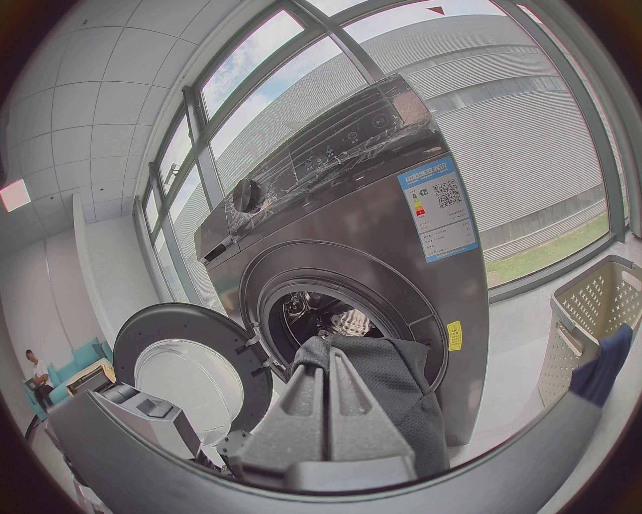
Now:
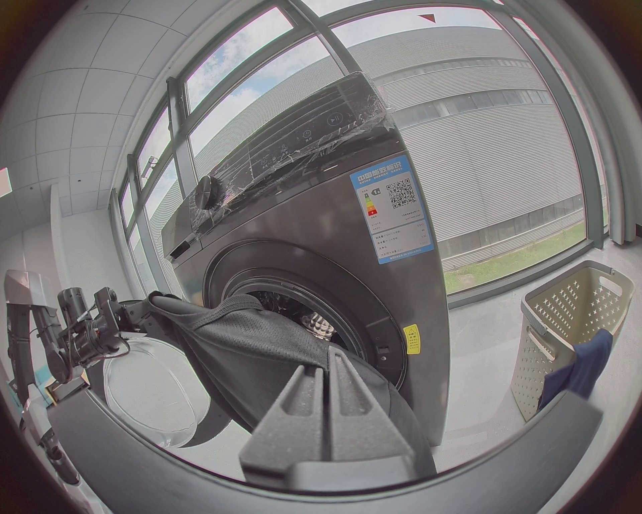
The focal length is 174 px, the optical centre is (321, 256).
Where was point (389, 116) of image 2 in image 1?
[433, 119]
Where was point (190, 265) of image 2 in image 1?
[226, 268]
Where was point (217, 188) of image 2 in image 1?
[257, 190]
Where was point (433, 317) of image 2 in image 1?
[475, 313]
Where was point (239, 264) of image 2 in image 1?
[280, 265]
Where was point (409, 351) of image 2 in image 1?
[451, 348]
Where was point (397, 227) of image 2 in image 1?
[444, 226]
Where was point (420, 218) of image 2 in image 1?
[465, 217]
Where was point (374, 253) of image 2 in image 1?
[422, 252]
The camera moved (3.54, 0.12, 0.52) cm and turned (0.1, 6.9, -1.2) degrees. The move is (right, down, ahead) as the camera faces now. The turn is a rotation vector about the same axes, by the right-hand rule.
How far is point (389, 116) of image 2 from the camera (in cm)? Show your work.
In image 1: (433, 119)
Lens distortion: too large to triangulate
Estimated depth ~ 14.7 cm
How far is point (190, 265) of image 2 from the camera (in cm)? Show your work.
In image 1: (226, 268)
Lens distortion: too large to triangulate
Estimated depth ~ 34.9 cm
